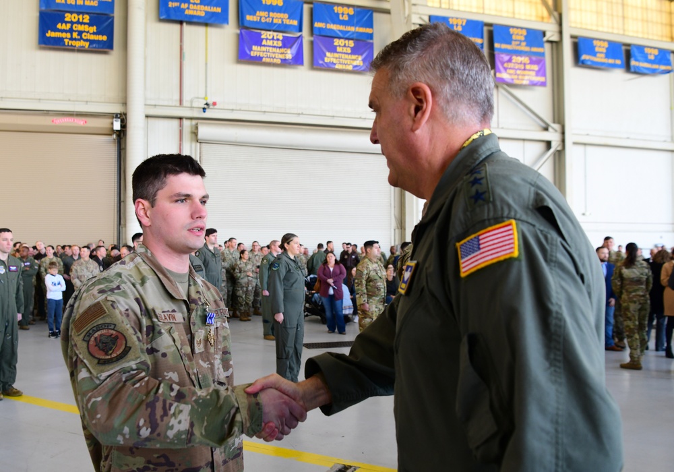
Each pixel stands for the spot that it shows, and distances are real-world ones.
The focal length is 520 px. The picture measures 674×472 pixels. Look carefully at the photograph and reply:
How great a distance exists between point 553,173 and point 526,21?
4722 mm

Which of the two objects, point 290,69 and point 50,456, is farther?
point 290,69

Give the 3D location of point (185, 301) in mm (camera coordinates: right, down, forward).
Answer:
(-558, 239, 1900)

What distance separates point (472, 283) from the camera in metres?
0.92

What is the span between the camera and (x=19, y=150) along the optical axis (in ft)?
44.7

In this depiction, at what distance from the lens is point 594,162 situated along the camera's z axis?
1677 centimetres

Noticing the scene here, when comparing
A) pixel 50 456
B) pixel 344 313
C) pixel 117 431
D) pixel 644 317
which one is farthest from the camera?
pixel 344 313

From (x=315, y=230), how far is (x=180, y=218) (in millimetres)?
13352

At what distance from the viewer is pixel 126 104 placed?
13.7 meters

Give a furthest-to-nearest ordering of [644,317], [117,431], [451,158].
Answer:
[644,317] → [117,431] → [451,158]

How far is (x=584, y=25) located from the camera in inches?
656

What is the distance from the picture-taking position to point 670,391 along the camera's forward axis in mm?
5930

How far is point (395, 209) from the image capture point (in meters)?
16.0

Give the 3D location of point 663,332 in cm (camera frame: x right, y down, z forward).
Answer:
(537, 159, 852)

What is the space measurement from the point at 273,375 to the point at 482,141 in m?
1.13

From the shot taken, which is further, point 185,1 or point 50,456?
point 185,1

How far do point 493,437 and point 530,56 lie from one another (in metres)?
17.0

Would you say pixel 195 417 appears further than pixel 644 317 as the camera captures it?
No

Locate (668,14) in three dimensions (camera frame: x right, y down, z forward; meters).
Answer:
(11.31, -7.55, 17.66)

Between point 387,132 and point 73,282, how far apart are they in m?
10.9

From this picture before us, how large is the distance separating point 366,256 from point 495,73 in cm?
979

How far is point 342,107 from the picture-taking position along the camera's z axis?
15117mm

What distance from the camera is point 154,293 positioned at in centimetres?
179
